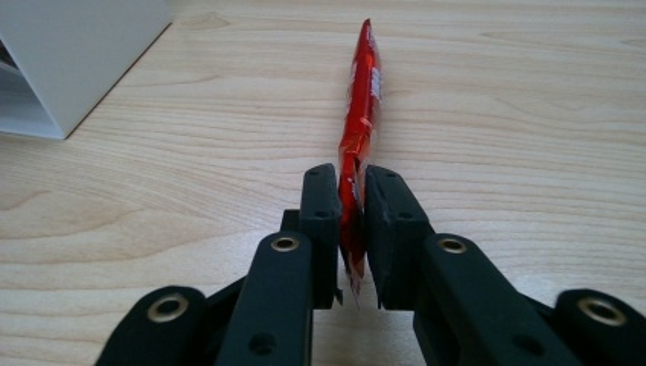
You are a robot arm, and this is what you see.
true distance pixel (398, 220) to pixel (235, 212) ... 0.087 meters
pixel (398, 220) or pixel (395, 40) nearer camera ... pixel (398, 220)
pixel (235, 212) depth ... 0.142 meters
